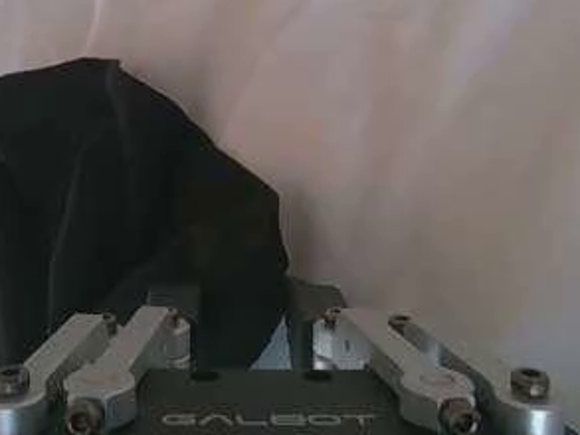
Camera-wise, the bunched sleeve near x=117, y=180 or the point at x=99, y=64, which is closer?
It's the bunched sleeve near x=117, y=180.

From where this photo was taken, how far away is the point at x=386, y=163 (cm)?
Maybe 20.0 centimeters.

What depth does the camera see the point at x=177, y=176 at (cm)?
26.6 centimeters, roughly.

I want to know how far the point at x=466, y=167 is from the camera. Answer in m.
Roughly 0.179 meters from the viewpoint.

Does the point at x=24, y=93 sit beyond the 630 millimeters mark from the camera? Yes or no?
No

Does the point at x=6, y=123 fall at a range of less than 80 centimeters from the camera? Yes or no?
Yes

